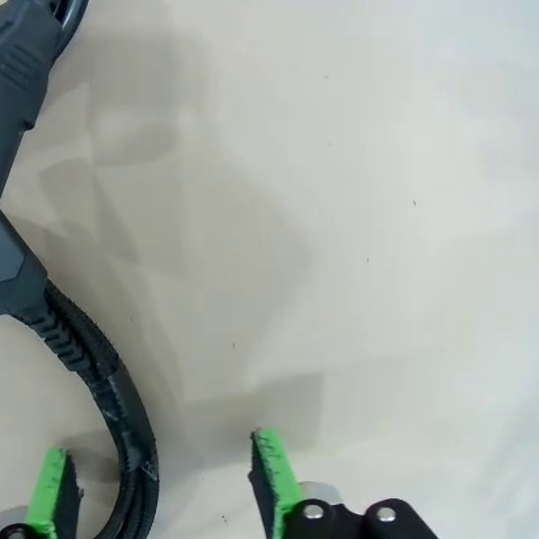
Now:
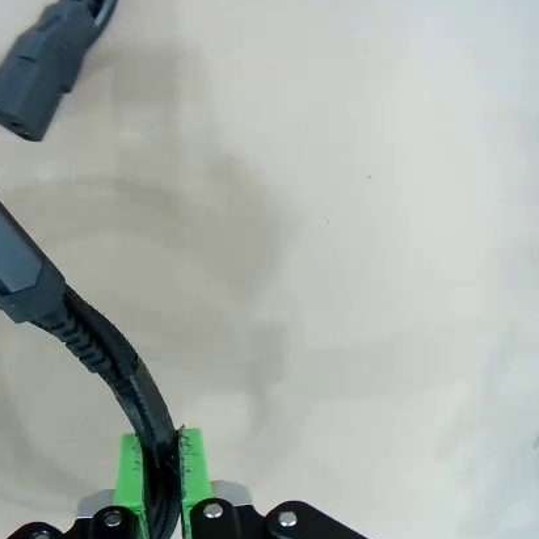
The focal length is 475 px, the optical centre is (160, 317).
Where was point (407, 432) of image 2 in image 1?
[447, 476]
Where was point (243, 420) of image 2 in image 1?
hidden
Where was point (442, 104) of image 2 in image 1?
[490, 109]
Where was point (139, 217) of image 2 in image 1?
[137, 278]
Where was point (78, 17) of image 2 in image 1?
[35, 22]
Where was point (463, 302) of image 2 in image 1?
[510, 334]
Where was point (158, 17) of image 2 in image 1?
[143, 13]
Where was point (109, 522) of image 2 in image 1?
on the gripper
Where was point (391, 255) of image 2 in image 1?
[438, 293]
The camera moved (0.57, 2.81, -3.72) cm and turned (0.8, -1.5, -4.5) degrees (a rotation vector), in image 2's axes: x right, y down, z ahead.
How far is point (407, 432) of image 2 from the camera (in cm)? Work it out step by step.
In image 1: (447, 476)
Lens distortion: too large to triangulate
Depth ≈ 21.9 cm
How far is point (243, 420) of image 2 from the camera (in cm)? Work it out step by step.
In image 1: hidden, so can't triangulate
Depth ≈ 21.1 cm
